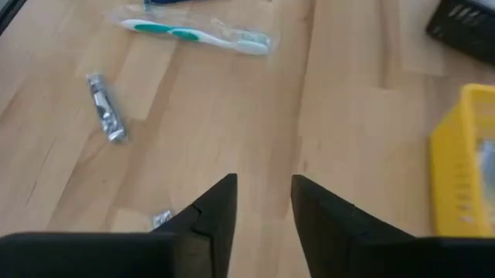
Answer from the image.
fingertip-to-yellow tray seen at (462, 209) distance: 5.6 inches
